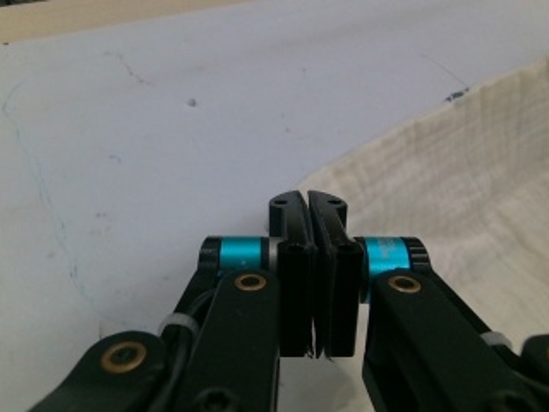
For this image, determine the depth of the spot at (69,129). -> Its depth is about 19.4 cm.
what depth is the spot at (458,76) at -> Roughly 28.6 cm.
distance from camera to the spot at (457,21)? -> That's 34.0 cm.
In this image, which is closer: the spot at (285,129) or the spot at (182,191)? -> The spot at (182,191) is in front.
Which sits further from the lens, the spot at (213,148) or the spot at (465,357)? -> That would be the spot at (213,148).
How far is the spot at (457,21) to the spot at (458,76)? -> Roughly 9.1 cm.
